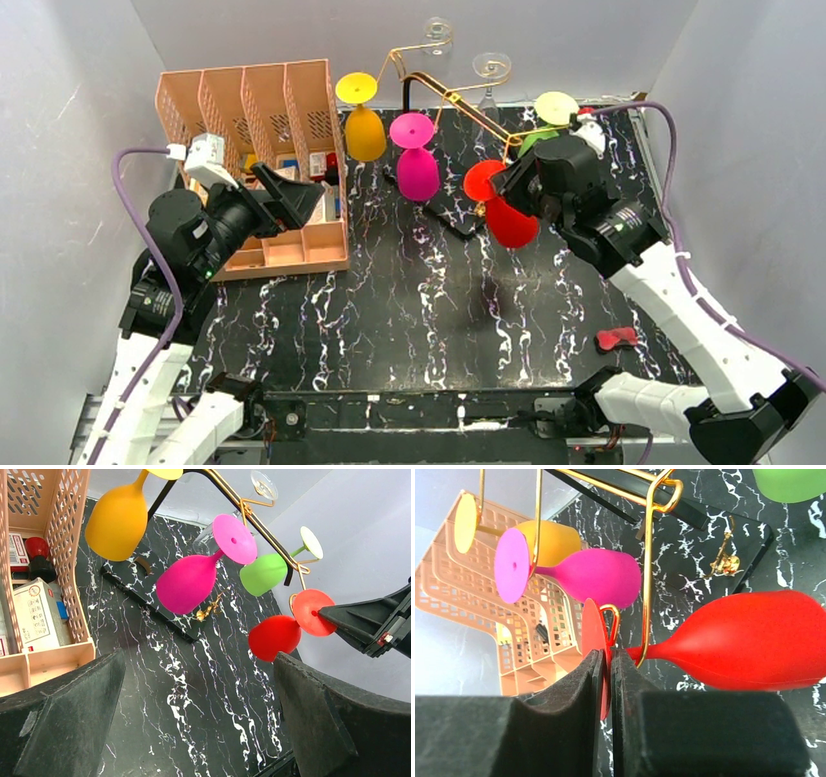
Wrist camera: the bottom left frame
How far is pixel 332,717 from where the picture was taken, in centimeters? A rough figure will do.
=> It's 8 cm away.
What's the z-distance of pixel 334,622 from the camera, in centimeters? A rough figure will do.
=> Close to 36 cm.
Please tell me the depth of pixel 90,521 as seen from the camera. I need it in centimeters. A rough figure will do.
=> It's roughly 36 cm from the lens.
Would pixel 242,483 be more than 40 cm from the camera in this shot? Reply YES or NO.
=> YES
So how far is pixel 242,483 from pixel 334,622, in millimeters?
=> About 585 mm.
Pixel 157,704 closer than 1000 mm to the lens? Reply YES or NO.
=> YES
